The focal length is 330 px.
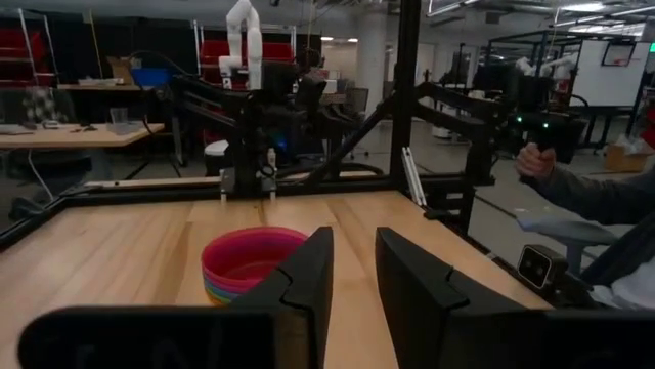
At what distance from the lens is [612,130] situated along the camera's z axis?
503.1 cm

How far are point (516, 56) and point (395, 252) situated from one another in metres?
6.367

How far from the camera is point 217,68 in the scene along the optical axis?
4.639m

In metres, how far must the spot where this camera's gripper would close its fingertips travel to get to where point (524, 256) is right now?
0.426

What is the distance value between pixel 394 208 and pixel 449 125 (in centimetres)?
34.5

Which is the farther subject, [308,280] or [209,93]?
[209,93]

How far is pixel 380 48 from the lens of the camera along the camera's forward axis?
5.322 meters

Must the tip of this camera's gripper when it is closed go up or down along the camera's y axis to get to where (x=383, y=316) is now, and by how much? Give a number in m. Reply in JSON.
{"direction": "down", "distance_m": 0.130}

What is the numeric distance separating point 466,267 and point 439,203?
1.241ft

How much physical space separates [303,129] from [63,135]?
222.2 cm

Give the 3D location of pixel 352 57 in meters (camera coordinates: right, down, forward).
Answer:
(0.357, -2.059, 5.228)

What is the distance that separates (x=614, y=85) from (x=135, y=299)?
6.453 metres

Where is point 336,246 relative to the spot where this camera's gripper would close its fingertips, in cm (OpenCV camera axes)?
(0.0, 7.8, 44.6)

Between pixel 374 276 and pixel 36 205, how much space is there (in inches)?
25.32

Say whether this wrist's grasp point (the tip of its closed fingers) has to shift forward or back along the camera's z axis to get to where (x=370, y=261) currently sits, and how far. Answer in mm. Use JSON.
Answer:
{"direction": "forward", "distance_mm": 399}

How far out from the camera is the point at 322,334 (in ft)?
0.253

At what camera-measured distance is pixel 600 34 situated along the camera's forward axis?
4.767 m

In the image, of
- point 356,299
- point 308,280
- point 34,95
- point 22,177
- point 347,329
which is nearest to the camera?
point 308,280

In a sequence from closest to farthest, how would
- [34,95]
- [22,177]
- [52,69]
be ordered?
[22,177] → [34,95] → [52,69]

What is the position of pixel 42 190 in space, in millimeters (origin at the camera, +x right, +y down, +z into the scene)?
(-2353, 15, 2680)

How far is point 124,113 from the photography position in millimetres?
2228

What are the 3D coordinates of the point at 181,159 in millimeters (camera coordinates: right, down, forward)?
(-2075, -404, 4620)

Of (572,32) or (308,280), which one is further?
(572,32)

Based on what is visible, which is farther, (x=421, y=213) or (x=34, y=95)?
(x=34, y=95)

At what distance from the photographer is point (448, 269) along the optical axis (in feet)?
0.246

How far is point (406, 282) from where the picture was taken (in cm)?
7.6

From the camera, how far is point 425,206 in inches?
28.62
